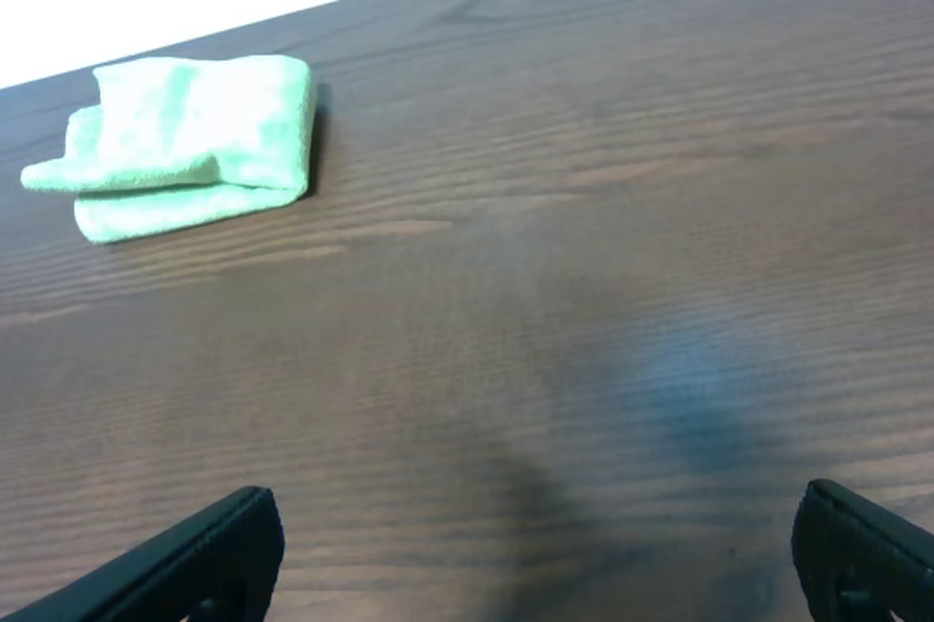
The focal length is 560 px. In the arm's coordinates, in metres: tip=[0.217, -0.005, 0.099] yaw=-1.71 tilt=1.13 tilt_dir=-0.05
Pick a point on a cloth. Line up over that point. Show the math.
Cloth: pixel (189, 145)
Spot straight below the gripper: below the image
Offset right in the image ≈ -0.225 m
Offset up in the image ≈ 0.258 m
Image right, in the arm's axes = (cos(yaw), sin(yaw)) = (cos(-1.71), sin(-1.71)) = (-0.139, -0.990)
Image up, in the arm's axes = (-sin(yaw), cos(yaw)) = (0.990, -0.139)
Move = offset right × image right + offset up × image up = -0.225 × (-0.139, -0.990) + 0.258 × (0.990, -0.139) = (0.287, 0.187) m
Target = tip + move = (0.217, -0.005) + (0.287, 0.187) = (0.504, 0.182) m
Length of the move = √(0.287² + 0.187²) = 0.343 m
Lined up to begin with (within 0.02 m)? 0.343 ≥ 0.02, so no
